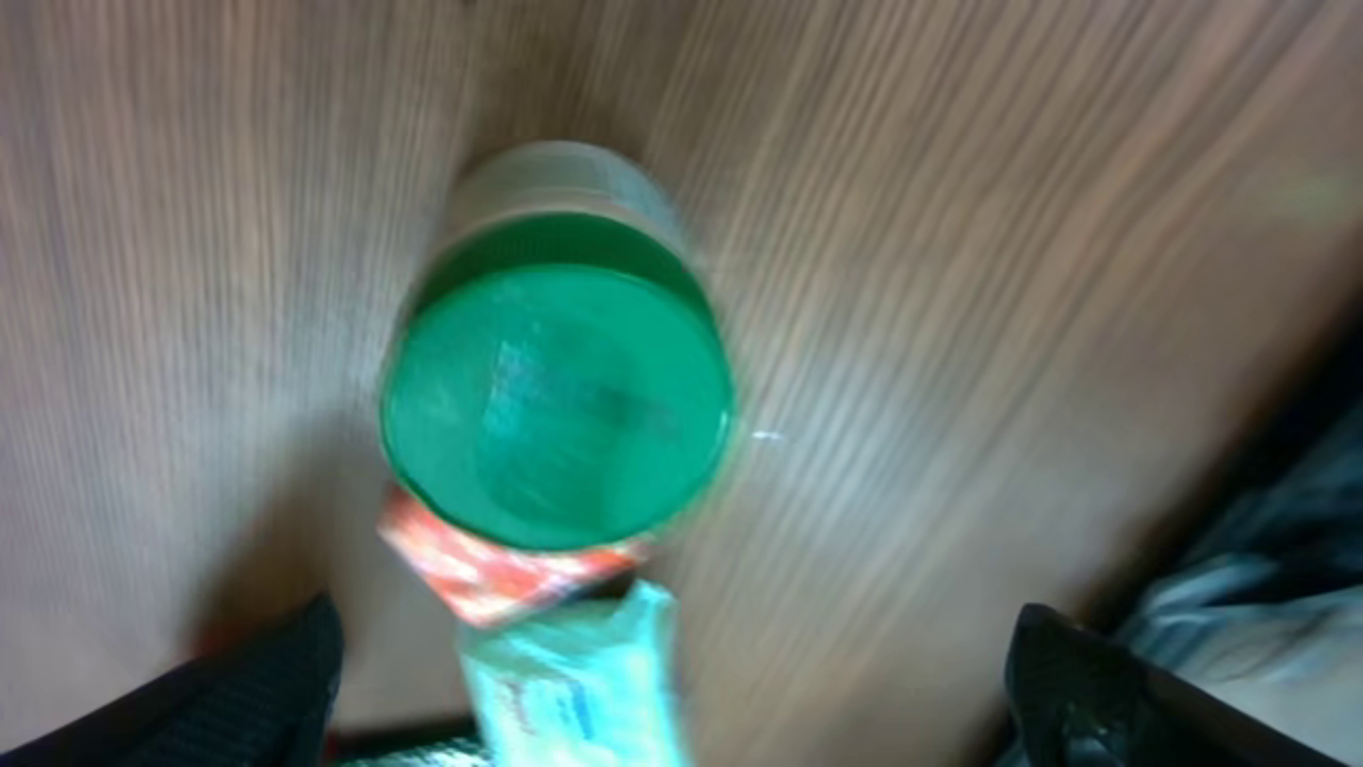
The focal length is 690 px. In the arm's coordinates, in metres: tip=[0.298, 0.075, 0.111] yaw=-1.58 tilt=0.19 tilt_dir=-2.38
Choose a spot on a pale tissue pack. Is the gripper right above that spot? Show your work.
Pale tissue pack: at (565, 672)
Going straight down, the gripper lands at: (647, 465)
Error right in the image ≈ -0.027 m
Error up in the image ≈ -0.146 m
Image right, in the arm's axes = (cos(yaw), sin(yaw)) = (cos(-1.58), sin(-1.58)) = (-0.009, -1.000)
Image up, in the arm's axes = (-sin(yaw), cos(yaw)) = (1.000, -0.009)
Move = error right × image right + error up × image up = -0.027 × (-0.009, -1.000) + (-0.146) × (1.000, -0.009) = (-0.146, 0.028) m
Target = tip + move = (0.298, 0.075) + (-0.146, 0.028) = (0.152, 0.103) m
Distance to move = √((-0.146)² + 0.028²) = 0.149 m
Lined up (within 0.02 m)? 0.149 ≥ 0.02, so no
